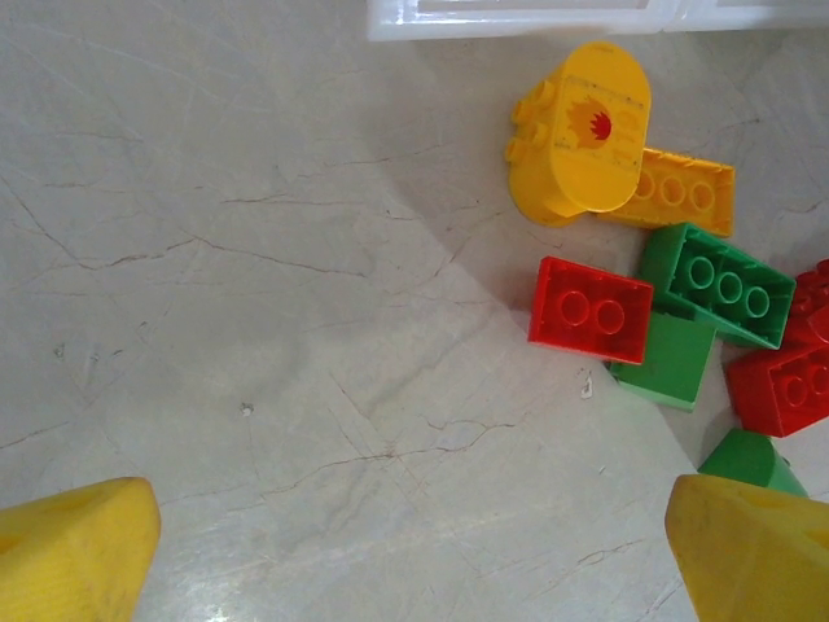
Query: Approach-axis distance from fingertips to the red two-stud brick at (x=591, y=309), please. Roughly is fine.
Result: Approx. 4 inches.
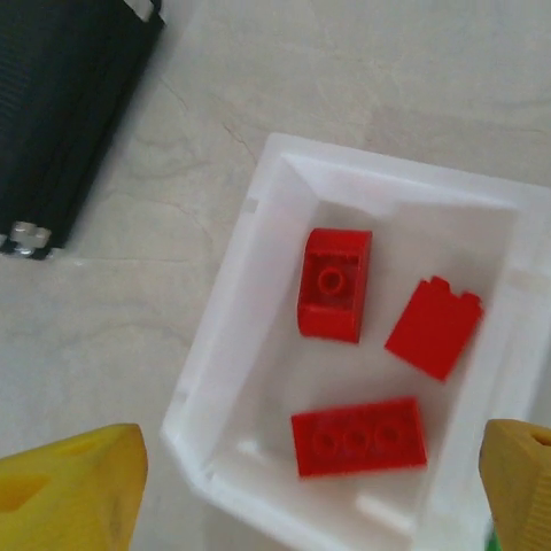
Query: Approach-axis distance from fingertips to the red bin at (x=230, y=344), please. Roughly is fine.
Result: Approx. 4 inches.
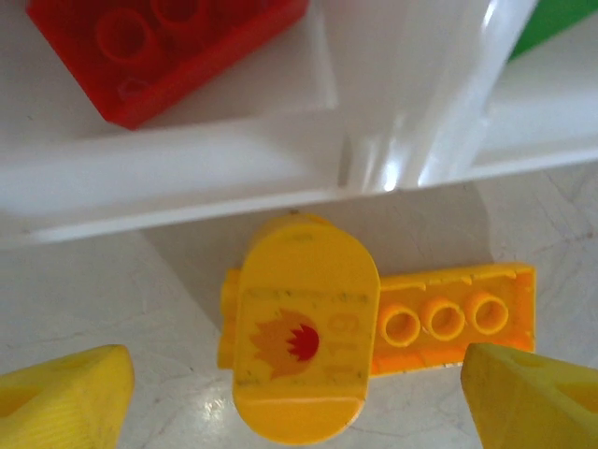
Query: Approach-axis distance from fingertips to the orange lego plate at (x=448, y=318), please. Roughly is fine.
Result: Approx. 1 inch.
